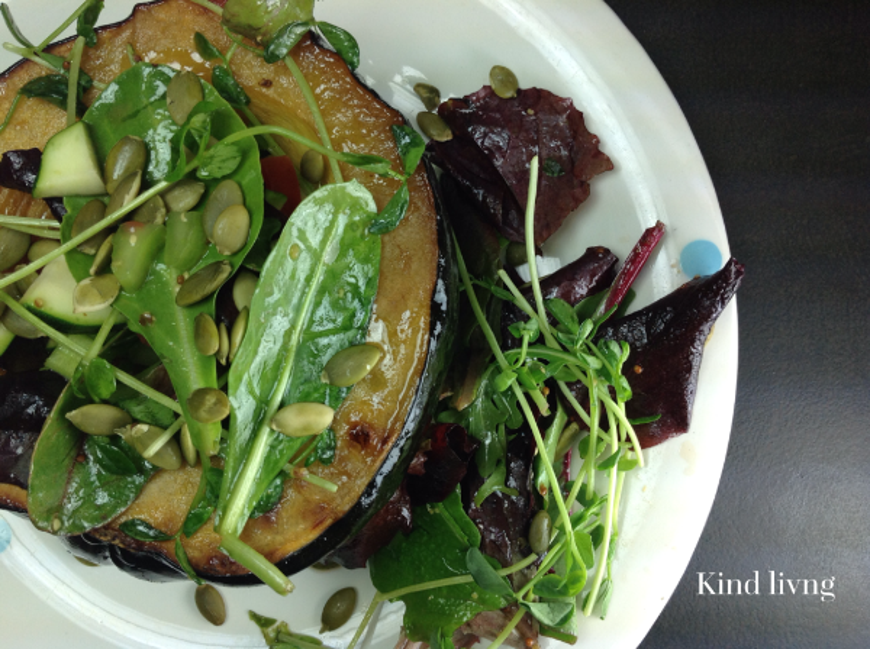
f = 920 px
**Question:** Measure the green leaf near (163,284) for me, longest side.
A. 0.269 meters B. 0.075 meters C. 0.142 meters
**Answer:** B. 0.075 meters

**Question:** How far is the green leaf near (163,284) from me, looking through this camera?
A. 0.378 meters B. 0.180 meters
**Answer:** B. 0.180 meters

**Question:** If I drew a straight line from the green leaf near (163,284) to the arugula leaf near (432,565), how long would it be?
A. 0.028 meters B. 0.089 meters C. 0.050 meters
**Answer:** B. 0.089 meters

